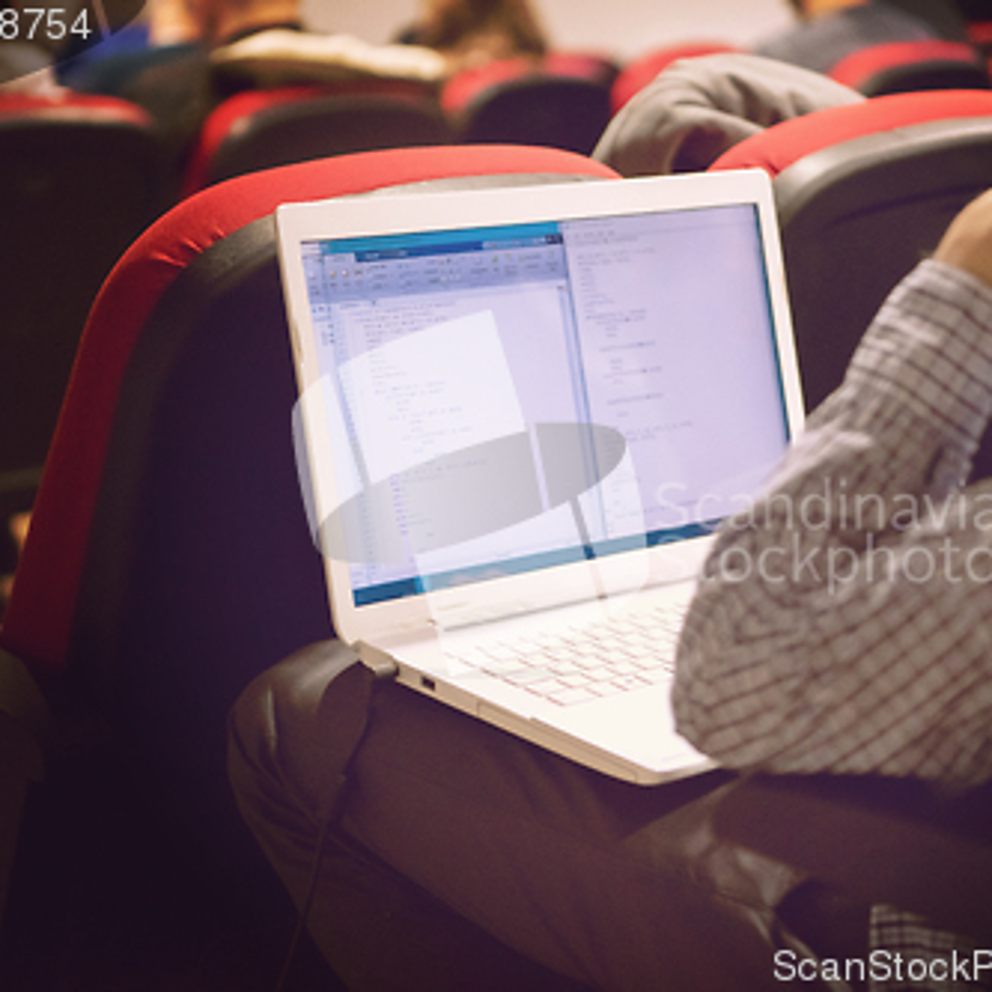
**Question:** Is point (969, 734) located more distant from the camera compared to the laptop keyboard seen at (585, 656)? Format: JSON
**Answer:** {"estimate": false}

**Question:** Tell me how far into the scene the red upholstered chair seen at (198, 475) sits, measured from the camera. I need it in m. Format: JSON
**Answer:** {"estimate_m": 1.003}

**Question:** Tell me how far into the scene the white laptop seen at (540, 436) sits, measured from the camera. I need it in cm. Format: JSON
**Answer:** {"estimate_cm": 104.6}

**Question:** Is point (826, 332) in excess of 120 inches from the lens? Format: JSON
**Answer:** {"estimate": false}

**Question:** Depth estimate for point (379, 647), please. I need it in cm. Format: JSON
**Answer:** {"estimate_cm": 97.3}

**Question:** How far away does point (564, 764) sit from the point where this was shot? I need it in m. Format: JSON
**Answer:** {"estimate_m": 0.876}

